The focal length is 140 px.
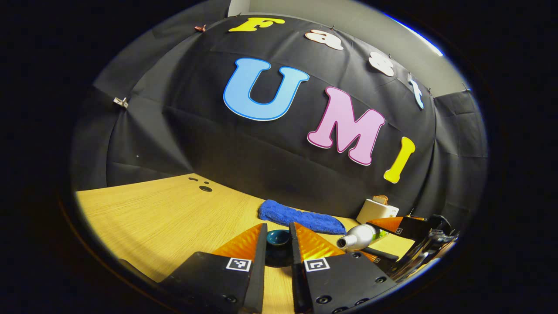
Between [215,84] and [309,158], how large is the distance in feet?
1.826

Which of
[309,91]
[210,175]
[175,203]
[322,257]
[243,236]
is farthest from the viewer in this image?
[210,175]

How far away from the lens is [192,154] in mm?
552

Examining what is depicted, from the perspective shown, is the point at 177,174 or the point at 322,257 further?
the point at 177,174

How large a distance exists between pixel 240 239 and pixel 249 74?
650mm

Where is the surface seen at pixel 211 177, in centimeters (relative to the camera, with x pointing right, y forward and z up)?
(-30.4, 58.5, -8.3)

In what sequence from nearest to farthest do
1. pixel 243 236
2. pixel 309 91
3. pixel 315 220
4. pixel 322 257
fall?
pixel 322 257, pixel 243 236, pixel 315 220, pixel 309 91

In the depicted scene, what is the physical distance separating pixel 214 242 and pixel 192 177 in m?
0.458

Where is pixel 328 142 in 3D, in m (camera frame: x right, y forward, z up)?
(0.211, 0.547, 0.089)

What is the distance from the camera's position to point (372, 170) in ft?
1.879

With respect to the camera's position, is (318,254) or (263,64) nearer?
(318,254)

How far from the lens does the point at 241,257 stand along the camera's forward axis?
0.238ft

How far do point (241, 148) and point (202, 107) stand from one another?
280mm

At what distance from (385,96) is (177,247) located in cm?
106.5

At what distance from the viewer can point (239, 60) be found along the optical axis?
0.468m

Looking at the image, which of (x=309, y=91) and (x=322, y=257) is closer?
(x=322, y=257)

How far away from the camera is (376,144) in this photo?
21.78 inches

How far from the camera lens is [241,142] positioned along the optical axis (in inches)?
21.61

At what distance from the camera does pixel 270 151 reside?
559 mm

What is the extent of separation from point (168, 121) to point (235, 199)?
0.523m

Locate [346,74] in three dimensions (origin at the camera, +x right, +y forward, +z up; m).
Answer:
(0.358, 0.525, 0.517)

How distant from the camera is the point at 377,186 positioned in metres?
0.588

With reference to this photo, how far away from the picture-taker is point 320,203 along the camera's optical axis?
60.3 cm
